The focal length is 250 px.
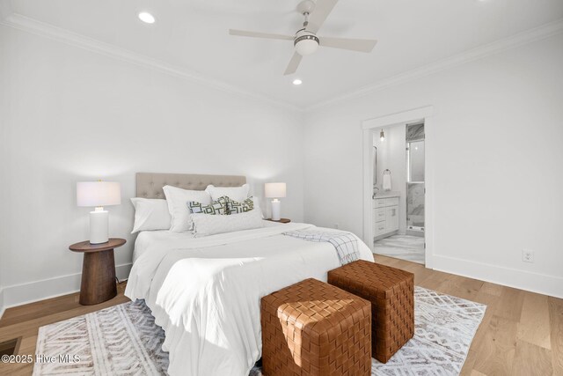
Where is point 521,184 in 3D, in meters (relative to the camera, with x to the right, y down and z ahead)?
(2.53, -0.04, 2.64)

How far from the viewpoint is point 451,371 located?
146 centimetres

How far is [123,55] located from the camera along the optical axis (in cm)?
284

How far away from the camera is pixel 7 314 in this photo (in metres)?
2.13

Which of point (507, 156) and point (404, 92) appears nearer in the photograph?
point (507, 156)

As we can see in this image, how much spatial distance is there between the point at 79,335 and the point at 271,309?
154 centimetres

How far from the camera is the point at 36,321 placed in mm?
2020

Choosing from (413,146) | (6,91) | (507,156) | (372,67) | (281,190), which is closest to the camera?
(6,91)

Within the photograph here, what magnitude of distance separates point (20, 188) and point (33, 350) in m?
1.48

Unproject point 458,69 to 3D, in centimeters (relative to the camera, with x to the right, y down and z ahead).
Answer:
(215, -144, 304)

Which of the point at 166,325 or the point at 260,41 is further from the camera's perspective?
the point at 260,41

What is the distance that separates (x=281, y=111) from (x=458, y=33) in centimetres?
272

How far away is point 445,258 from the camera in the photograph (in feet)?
10.4

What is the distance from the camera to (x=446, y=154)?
3.14m

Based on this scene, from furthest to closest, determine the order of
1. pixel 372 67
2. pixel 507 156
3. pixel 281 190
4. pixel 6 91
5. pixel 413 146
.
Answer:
pixel 413 146 > pixel 281 190 > pixel 372 67 > pixel 507 156 > pixel 6 91

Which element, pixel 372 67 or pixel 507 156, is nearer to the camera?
pixel 507 156

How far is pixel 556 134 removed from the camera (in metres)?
2.44

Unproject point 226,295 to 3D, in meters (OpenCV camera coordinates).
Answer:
(-0.30, 0.59, 1.37)

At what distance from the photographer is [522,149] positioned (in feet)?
8.65

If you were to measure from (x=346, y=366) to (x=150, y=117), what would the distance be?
3.19 metres

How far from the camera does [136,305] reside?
2279 mm

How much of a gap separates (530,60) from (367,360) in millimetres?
3326

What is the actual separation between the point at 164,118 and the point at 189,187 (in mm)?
927
